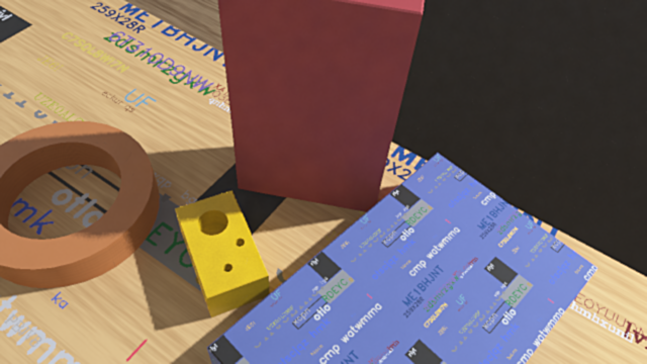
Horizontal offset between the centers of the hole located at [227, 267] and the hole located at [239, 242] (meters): 0.02
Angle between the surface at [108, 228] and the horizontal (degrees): 0
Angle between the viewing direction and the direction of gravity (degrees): 37
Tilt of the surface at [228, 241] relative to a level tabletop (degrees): 0
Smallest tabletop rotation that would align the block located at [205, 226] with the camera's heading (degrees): 29
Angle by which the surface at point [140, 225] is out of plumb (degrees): 1
